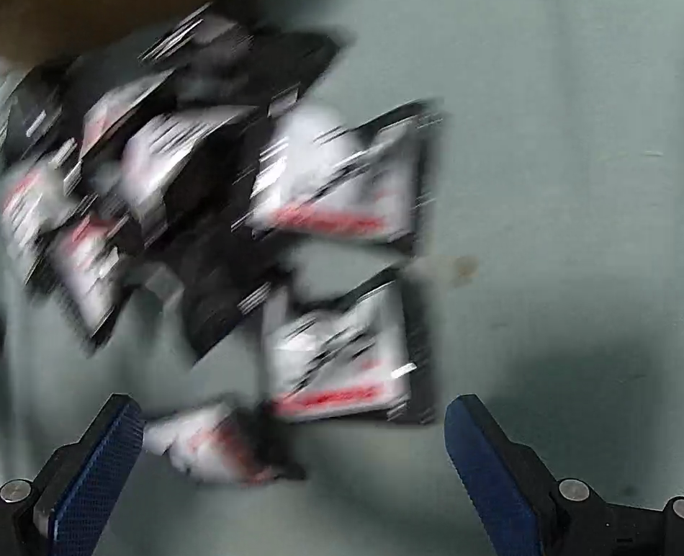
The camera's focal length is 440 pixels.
Give an estimate of the distance between point [531, 231] and point [608, 324]. Use metres. Digits only. Answer: 0.043
Are the camera and point [198, 191] separated by more than 0.09 metres? True or false? Answer: True
Which sits further from the lens, point [585, 452] or point [131, 68]? Answer: point [131, 68]
How far off is point [608, 324] from whoever took this picture? Use metres. Digits only. Answer: 0.135
